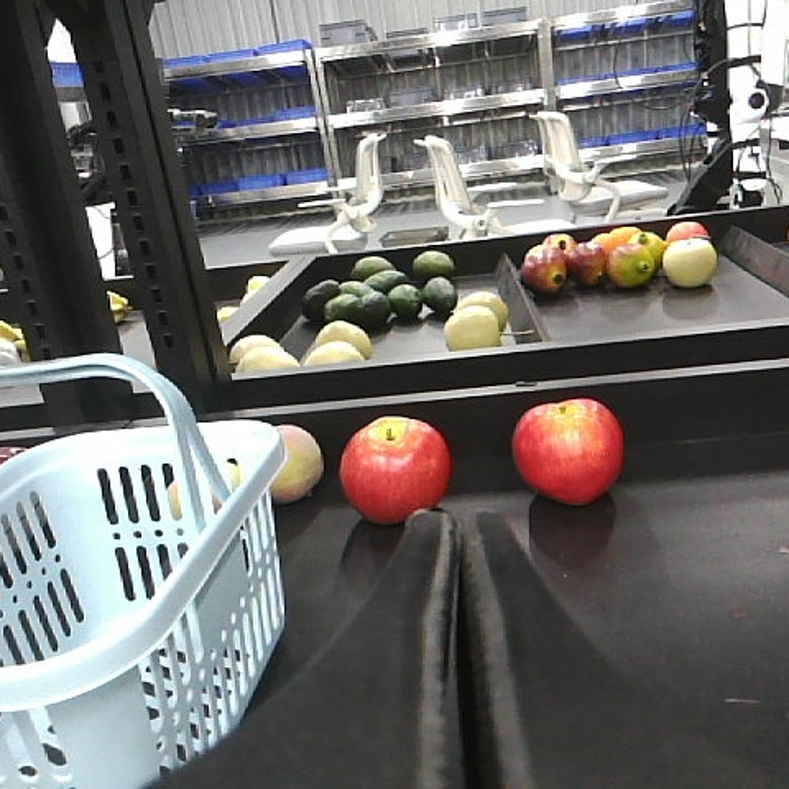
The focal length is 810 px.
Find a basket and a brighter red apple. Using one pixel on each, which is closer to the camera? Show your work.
Basket: pixel (66, 579), depth ≈ 60.3 cm
Brighter red apple: pixel (566, 442), depth ≈ 68.1 cm
Depths: 60.3 < 68.1
Answer: basket
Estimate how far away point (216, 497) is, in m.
0.47
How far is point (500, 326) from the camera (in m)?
1.11
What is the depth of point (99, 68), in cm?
76.0
